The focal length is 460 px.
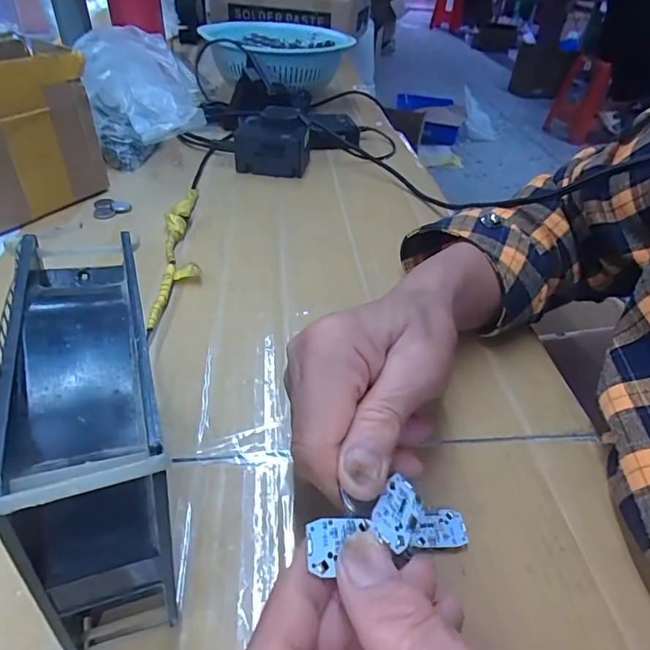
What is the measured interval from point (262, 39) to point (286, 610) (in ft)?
2.51

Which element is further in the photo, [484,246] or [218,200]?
[218,200]

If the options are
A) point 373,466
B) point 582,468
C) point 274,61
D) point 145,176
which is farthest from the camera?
point 274,61

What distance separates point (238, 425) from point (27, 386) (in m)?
0.14

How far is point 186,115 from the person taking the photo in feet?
1.59

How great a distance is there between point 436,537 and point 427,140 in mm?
2679

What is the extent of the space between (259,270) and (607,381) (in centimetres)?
25.5

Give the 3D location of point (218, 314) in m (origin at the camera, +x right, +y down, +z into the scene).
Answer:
(-0.077, -0.007, 0.330)

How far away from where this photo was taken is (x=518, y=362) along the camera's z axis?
1.037 feet

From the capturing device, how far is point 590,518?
0.761ft

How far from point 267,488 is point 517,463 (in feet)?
0.45

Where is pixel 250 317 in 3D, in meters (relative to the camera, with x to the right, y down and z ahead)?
(-0.054, -0.005, 0.329)

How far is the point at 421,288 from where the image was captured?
0.796ft

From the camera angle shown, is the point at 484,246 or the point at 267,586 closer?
the point at 267,586

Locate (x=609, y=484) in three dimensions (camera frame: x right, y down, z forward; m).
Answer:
(0.149, 0.084, 0.242)

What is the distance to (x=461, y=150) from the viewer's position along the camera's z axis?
261.3cm

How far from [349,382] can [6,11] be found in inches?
24.44

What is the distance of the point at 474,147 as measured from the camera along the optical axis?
8.684 ft

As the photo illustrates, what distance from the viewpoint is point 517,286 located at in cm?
29.4

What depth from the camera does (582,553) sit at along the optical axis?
0.718 ft

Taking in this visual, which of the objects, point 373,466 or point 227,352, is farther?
point 227,352

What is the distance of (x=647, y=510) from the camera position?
0.679 feet

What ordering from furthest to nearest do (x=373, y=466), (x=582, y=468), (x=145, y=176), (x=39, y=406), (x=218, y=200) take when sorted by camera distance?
(x=145, y=176), (x=218, y=200), (x=582, y=468), (x=373, y=466), (x=39, y=406)
